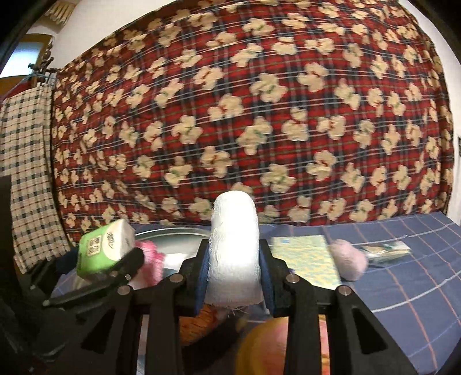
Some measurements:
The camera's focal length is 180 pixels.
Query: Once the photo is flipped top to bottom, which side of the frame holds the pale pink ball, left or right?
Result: right
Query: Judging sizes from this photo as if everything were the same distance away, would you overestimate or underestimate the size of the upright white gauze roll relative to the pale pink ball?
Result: overestimate
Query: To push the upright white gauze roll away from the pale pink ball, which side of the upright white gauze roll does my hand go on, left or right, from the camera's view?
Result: right
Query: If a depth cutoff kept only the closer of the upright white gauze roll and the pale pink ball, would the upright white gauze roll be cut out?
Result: no
